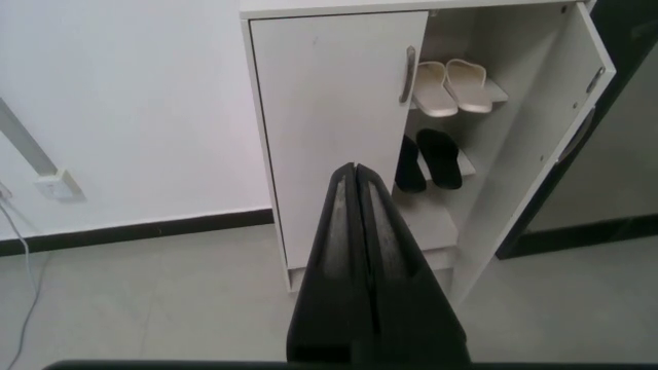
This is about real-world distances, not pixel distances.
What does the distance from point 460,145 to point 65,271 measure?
1157 mm

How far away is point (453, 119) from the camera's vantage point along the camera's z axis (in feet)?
2.83

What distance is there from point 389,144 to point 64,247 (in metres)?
1.03

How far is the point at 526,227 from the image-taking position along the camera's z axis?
2.927ft

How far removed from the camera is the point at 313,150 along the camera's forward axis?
56.9 centimetres

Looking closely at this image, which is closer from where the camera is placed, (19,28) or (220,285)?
(19,28)

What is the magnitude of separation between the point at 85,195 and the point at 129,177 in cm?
13.7

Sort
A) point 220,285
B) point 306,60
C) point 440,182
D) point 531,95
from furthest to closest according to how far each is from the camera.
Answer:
1. point 220,285
2. point 440,182
3. point 531,95
4. point 306,60

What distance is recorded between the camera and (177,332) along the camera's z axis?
86.6 cm

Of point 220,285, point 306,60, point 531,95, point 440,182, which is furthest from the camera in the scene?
point 220,285

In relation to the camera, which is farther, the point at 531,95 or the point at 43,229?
the point at 43,229

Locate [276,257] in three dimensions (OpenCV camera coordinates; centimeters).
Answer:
(-15.4, 20.7, 101.0)

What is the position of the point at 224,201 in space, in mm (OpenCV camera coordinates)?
(-304, 42, 1002)

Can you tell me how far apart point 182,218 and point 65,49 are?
51.6 centimetres

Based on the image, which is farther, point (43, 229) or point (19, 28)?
point (43, 229)

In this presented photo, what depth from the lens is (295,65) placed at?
0.46m

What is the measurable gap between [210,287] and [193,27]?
662 millimetres

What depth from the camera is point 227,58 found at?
0.71 metres

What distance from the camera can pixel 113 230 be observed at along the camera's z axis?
100.2 centimetres

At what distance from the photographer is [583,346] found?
860 millimetres

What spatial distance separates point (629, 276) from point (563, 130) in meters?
0.78

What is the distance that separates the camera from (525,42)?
1.922 feet

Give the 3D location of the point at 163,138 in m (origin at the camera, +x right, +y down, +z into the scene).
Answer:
(-0.397, -0.120, 0.821)
